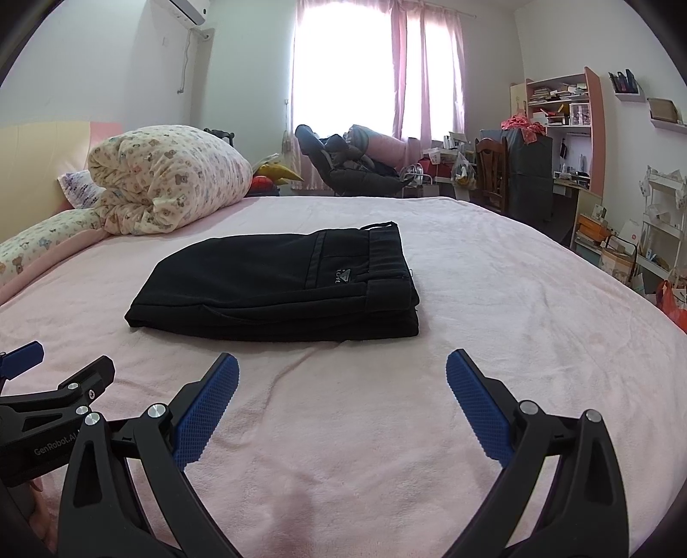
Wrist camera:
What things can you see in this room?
I can see a bed with folded black clothing and a floral quilt on it, a curtained window, a wooden chair, shelves, part of an air conditioner and a gripper with blue pads.
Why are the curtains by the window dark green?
They aren't green; they're pink.
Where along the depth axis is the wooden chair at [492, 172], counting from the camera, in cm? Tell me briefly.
I'd say 158 centimetres.
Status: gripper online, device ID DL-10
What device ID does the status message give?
DL-10
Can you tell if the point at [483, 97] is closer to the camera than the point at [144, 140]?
no
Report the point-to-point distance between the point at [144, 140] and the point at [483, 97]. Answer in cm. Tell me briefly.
~297 centimetres
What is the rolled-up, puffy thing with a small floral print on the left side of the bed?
A quilt
